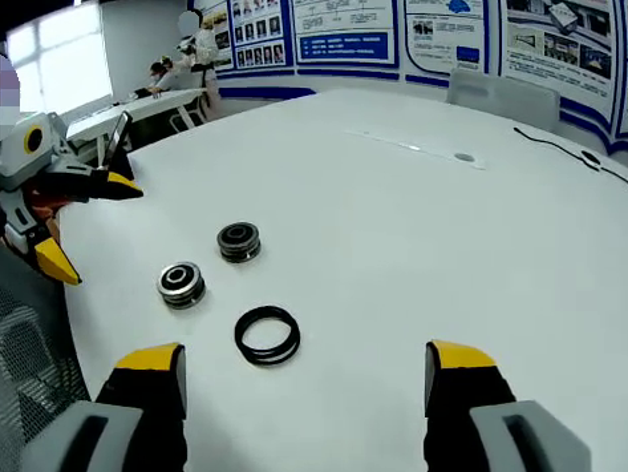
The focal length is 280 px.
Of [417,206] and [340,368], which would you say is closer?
[340,368]

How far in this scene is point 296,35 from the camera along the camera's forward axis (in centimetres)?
234.3

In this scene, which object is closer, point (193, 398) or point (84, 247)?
point (193, 398)

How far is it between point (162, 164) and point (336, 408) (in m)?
0.54

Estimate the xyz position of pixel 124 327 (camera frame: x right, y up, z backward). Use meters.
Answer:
(-0.161, -0.082, -0.192)

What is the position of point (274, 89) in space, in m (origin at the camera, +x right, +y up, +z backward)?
(-0.463, 1.713, -2.961)

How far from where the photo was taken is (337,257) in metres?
0.26

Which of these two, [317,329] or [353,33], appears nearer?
[317,329]

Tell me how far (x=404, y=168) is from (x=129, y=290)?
406 mm

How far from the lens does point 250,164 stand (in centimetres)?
45.7

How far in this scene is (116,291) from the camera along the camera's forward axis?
8.83 inches

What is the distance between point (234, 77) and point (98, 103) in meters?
2.07

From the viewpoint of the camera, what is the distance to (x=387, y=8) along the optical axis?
166.3cm

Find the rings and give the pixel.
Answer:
[267,334]

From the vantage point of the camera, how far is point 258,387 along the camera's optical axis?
0.526 feet

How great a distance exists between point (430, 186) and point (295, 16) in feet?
9.37

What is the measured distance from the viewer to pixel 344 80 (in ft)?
7.69

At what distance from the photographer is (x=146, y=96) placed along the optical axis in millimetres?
2326
